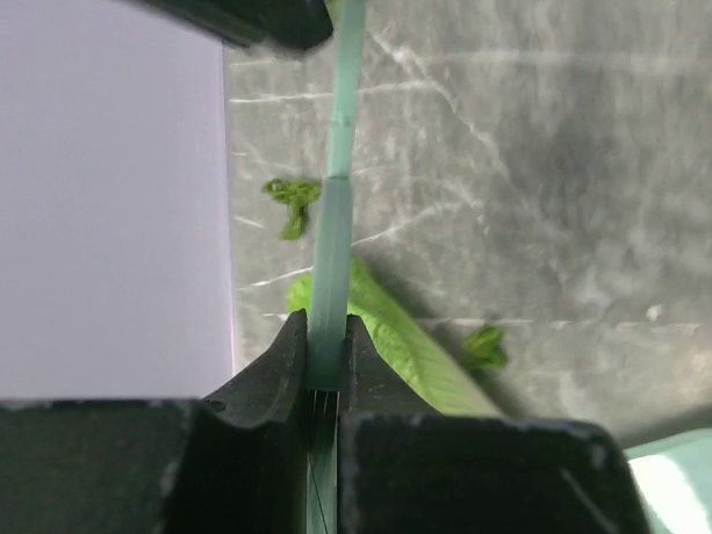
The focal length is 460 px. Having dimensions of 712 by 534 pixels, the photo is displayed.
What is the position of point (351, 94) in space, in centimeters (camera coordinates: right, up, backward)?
(-0.2, 5.6, -14.9)

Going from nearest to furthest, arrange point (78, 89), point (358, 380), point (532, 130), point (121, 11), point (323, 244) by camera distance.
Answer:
point (358, 380) < point (323, 244) < point (532, 130) < point (78, 89) < point (121, 11)

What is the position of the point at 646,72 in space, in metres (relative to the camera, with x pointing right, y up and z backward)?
(0.174, 0.116, -0.272)

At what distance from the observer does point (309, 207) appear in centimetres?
48.1

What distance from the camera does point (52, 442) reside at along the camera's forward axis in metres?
0.032

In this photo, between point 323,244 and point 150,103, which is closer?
point 323,244

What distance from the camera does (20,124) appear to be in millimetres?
447

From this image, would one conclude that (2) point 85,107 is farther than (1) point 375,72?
Yes

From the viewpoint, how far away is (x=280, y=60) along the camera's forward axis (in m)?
0.513

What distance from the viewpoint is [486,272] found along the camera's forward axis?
0.347m

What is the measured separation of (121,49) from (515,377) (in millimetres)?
546

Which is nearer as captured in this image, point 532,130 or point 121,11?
point 532,130

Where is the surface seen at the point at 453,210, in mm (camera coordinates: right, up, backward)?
(78, 45, -365)

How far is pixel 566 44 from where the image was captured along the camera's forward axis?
0.996 feet

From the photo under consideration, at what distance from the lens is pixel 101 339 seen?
19.58 inches

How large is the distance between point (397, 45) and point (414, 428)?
421mm

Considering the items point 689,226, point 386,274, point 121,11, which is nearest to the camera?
point 689,226

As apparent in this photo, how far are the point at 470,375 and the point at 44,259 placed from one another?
43.3 cm

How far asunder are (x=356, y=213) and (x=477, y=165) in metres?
0.131

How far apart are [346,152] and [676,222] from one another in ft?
0.721

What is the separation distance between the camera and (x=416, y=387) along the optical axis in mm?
314

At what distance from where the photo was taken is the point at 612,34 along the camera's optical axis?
0.285 m

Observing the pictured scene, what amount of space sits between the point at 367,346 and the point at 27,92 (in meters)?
0.515
